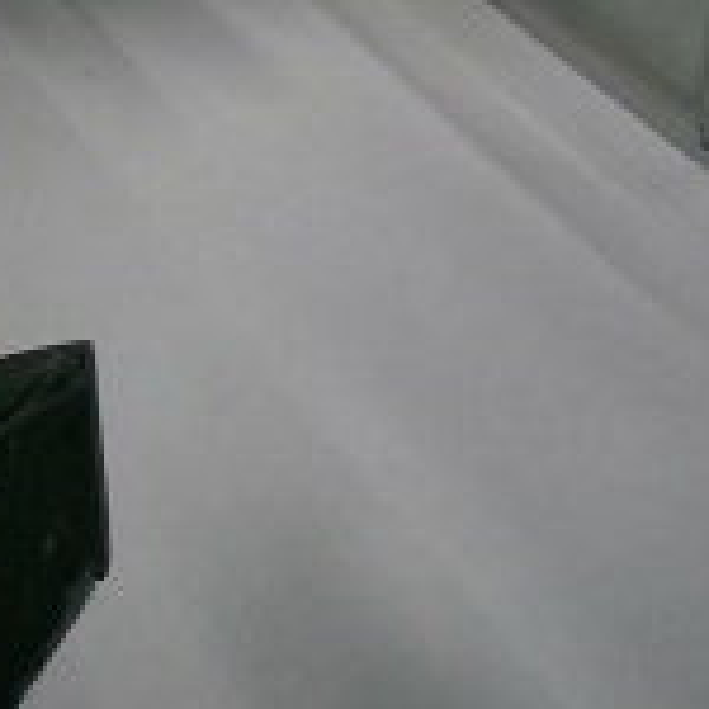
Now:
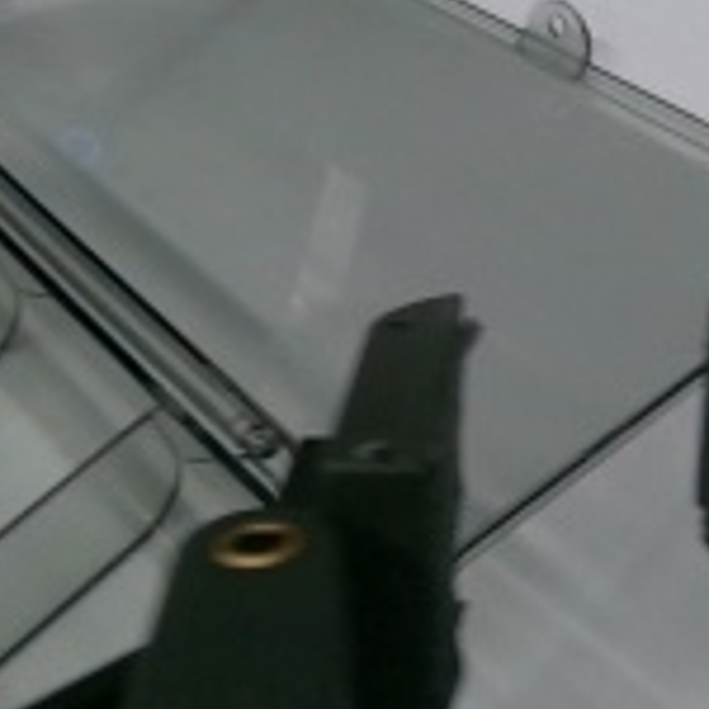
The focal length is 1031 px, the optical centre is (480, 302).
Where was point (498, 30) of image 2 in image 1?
out of view
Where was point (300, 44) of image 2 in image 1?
out of view
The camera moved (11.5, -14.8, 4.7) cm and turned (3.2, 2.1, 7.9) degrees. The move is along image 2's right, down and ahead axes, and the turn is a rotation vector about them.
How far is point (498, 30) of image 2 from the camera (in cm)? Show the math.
Same point in image 1: out of view, so can't triangulate
Estimated depth ≈ 25.6 cm
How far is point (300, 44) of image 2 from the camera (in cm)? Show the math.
Same point in image 1: out of view, so can't triangulate
Estimated depth ≈ 26.4 cm
